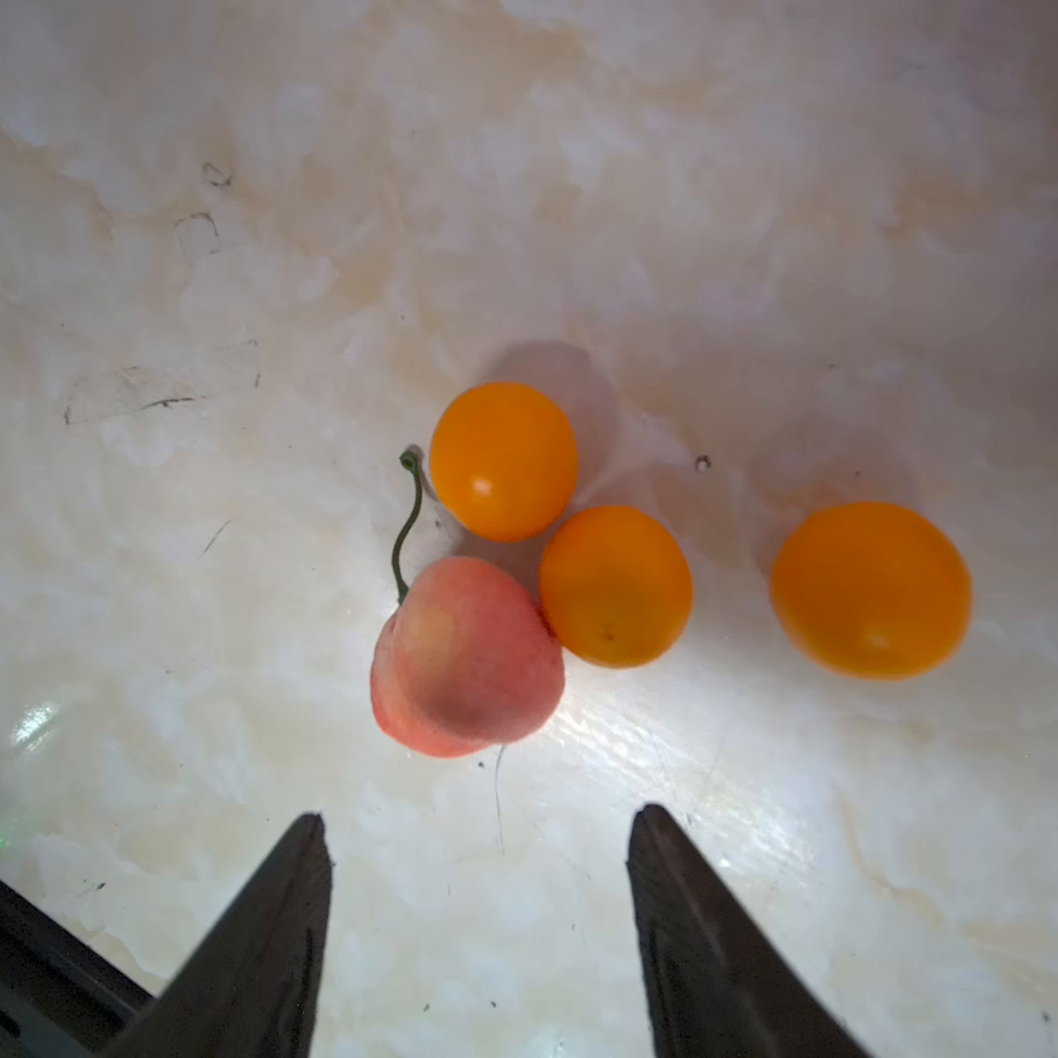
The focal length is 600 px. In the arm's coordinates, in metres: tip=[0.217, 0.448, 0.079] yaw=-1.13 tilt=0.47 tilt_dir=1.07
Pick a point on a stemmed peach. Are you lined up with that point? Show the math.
Stemmed peach: at (469, 659)
Spot straight below the gripper: (517, 751)
Error right in the picture ≈ -0.007 m
Error up in the picture ≈ 0.020 m
Picture right, in the arm's axes = (cos(yaw), sin(yaw)) = (cos(-1.13), sin(-1.13)) = (0.427, -0.904)
Picture up, in the arm's axes = (-sin(yaw), cos(yaw)) = (0.904, 0.427)
Move = error right · picture right + error up · picture up = -0.007 · (0.427, -0.904) + 0.020 · (0.904, 0.427) = (0.015, 0.015) m
Goal = tip + move = (0.217, 0.448) + (0.015, 0.015) = (0.232, 0.463) m
Length of the move = √(0.015² + 0.015²) = 0.021 m
Lined up (within 0.02 m)? 0.021 ≥ 0.02, so no
